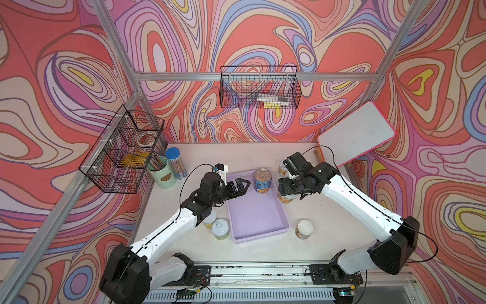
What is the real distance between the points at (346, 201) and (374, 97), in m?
0.76
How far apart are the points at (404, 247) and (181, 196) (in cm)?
61.0
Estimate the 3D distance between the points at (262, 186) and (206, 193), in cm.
38.1
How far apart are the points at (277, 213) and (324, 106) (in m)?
0.65
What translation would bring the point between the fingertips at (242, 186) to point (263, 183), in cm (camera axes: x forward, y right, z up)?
11.0, 10.4, -0.3
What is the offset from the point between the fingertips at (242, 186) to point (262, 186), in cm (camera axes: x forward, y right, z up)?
12.0, 10.0, -1.6
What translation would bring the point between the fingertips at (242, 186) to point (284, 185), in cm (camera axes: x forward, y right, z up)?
-10.8, 15.9, 1.8
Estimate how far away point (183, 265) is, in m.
0.62
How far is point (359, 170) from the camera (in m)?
1.09
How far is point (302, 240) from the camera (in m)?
0.84
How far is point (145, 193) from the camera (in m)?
1.04
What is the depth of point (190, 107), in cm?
106.5
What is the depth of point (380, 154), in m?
0.92
